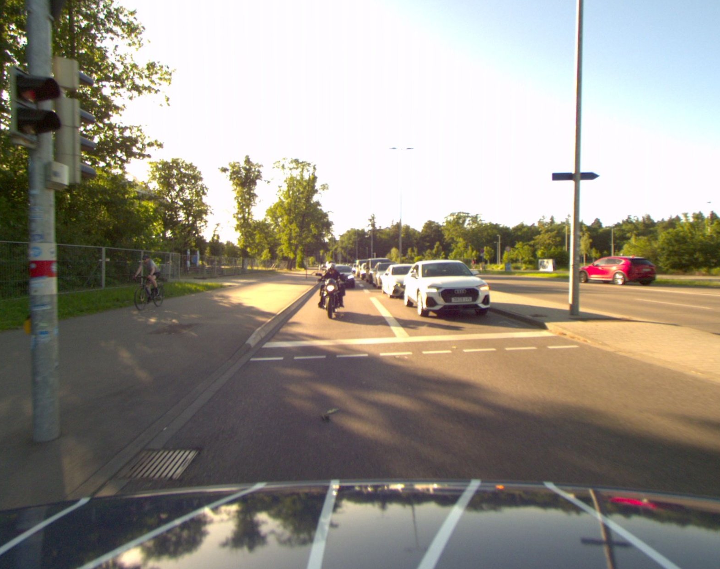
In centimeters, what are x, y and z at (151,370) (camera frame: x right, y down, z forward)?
(-330, 133, 640)

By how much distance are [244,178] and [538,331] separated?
66439 millimetres

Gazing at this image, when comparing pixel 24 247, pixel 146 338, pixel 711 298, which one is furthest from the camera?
pixel 711 298

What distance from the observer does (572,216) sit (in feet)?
32.5

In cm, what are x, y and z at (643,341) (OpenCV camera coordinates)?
(499, 99, 774)

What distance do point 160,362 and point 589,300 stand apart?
47.8 ft

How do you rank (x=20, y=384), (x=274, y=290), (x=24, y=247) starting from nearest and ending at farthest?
1. (x=20, y=384)
2. (x=24, y=247)
3. (x=274, y=290)

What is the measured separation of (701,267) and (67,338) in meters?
39.7

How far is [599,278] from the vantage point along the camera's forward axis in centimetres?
2559

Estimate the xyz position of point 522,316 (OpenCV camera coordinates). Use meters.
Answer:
(4.06, 0.80, 10.86)

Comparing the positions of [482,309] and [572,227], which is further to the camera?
[482,309]

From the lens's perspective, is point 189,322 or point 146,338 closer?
point 146,338

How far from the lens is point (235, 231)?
69850 millimetres

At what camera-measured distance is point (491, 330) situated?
9578 mm

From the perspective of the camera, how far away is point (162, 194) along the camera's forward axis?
68781 millimetres

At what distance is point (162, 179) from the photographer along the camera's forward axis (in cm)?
6249

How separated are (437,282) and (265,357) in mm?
5621

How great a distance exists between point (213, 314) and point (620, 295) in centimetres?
1580

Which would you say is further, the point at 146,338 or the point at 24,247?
the point at 24,247

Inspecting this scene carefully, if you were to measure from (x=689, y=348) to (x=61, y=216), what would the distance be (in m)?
20.1

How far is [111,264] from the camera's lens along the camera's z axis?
2088 centimetres

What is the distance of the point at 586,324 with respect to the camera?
962 cm

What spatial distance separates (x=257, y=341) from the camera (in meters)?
8.74
